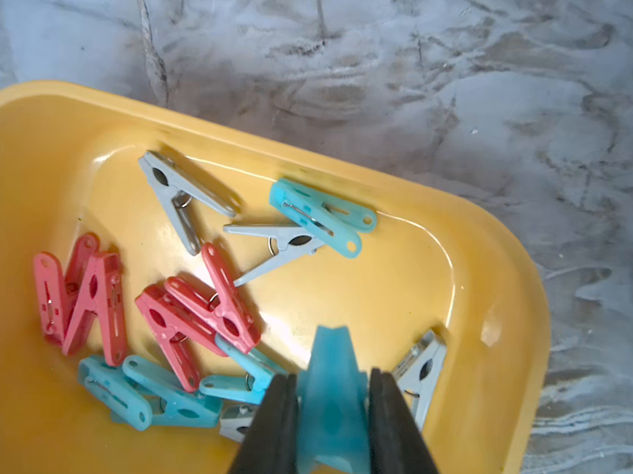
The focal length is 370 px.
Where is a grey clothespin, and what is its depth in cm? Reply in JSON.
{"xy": [173, 186], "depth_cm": 19.5}
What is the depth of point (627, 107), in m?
0.193
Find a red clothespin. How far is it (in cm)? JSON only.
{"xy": [173, 325], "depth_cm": 19.5}
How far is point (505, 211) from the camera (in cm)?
19.9
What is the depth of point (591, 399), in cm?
19.9
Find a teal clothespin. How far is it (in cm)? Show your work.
Location: (333, 218)
Opposite edges: (274, 183), (358, 233)
Span in pixels = √((358 - 274)² + (233 - 183)²) = 98 px
Physical span ≈ 4.9 cm
Distance = focal length × physical span / span in pixels = 370 × 4.9 / 98 = 18.5 cm
